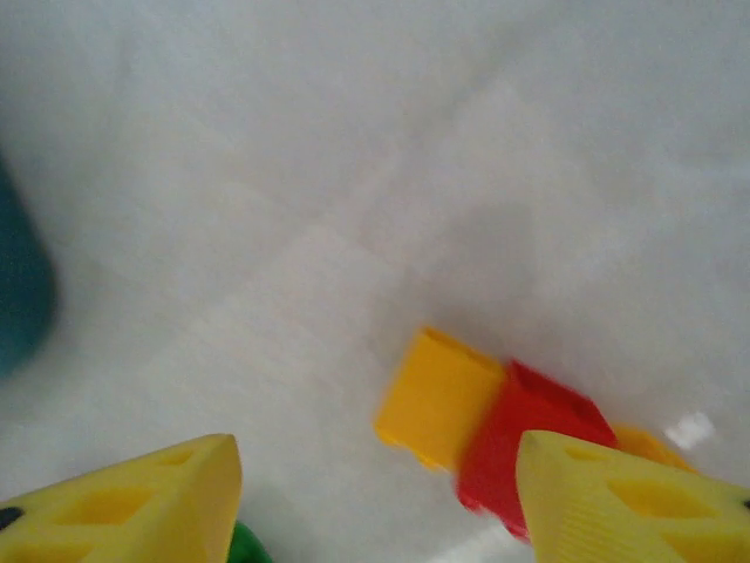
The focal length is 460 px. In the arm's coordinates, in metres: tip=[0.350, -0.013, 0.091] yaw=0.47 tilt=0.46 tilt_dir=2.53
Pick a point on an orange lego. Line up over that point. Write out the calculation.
Orange lego: at (440, 393)
Where the gripper would land: (419, 378)
Gap right in the image ≈ 0.007 m
Gap up in the image ≈ -0.005 m
Image right, in the arm's axes = (cos(yaw), sin(yaw)) = (cos(0.47), sin(0.47)) = (0.892, 0.453)
Image up, in the arm's axes = (-sin(yaw), cos(yaw)) = (-0.453, 0.892)
Move = gap right * image right + gap up * image up = 0.007 * (0.892, 0.453) + (-0.005) * (-0.453, 0.892) = (0.009, -0.001) m
Goal = tip + move = (0.350, -0.013) + (0.009, -0.001) = (0.359, -0.014) m
Distance to move = sqrt(0.009^2 + (-0.001)^2) = 0.009 m
Lined up already (within 0.02 m)? 0.009 < 0.02, so yes
